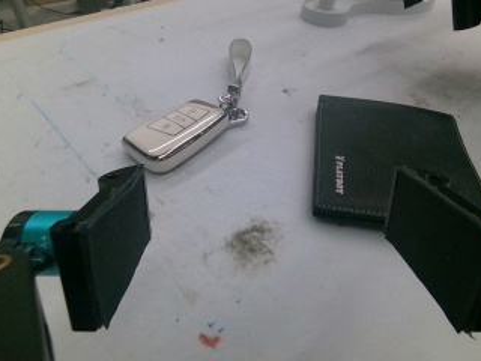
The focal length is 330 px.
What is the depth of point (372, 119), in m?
0.23
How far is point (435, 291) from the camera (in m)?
0.08
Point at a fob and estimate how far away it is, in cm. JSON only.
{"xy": [167, 140], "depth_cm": 20.5}
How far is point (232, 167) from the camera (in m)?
0.22
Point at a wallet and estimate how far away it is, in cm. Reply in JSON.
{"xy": [378, 136], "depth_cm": 22.2}
